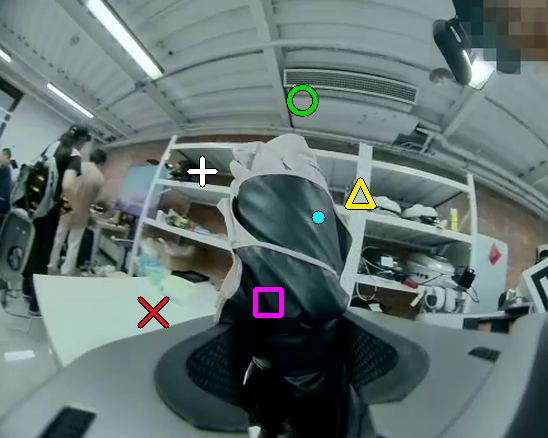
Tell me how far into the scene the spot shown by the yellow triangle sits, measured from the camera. 1044 mm from the camera.
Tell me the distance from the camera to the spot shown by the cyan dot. Maybe 94 mm.
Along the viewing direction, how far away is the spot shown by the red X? It's about 440 mm away.
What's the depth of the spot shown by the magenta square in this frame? The camera is 79 mm from the spot shown by the magenta square.
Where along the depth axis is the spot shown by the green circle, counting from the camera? 1488 mm.
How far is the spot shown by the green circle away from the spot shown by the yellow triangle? I'd say 1177 mm.
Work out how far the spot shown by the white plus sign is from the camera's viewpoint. 2223 mm from the camera.
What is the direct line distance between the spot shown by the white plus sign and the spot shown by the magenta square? I get 2473 mm.
